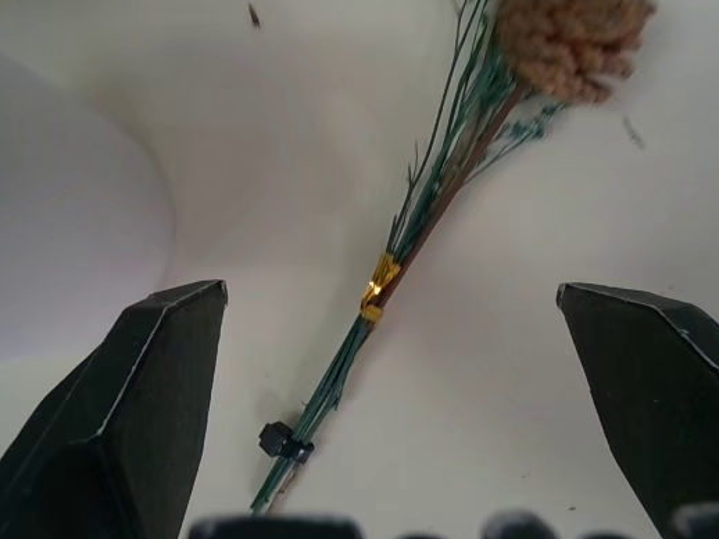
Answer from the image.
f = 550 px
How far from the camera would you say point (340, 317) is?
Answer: Point (340, 317) sits about 170 mm away.
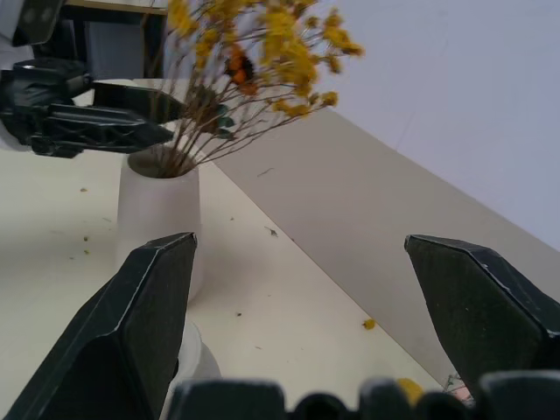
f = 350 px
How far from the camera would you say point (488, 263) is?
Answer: Point (488, 263) sits about 72 mm away.
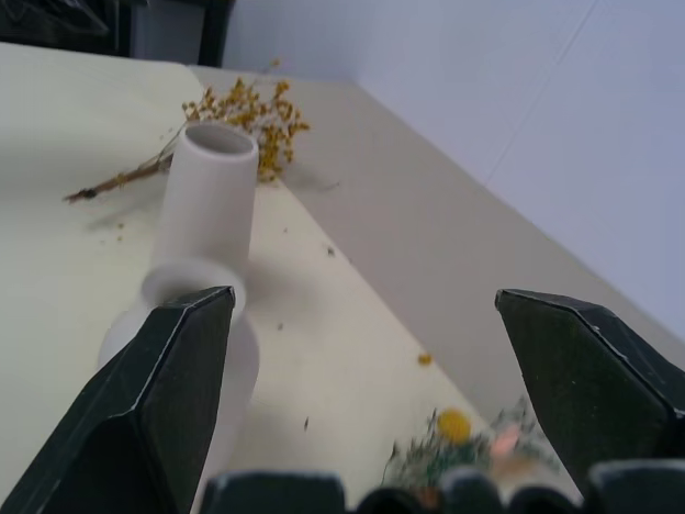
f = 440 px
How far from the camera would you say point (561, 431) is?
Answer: Point (561, 431) sits about 81 mm away.
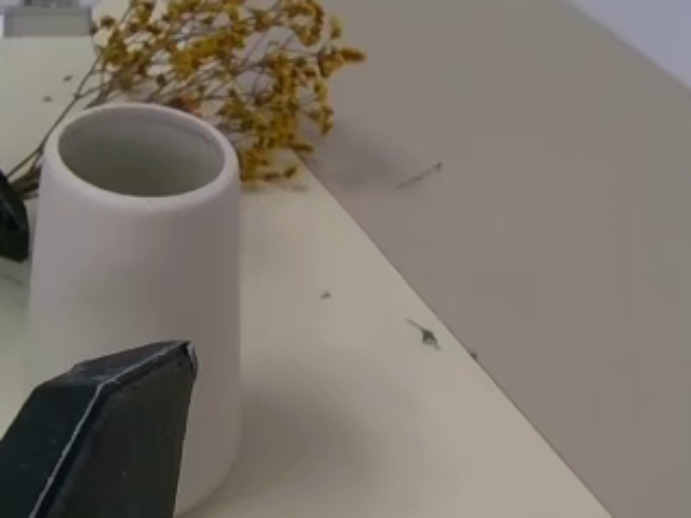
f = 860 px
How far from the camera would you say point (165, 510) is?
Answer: Point (165, 510) sits about 93 mm away.
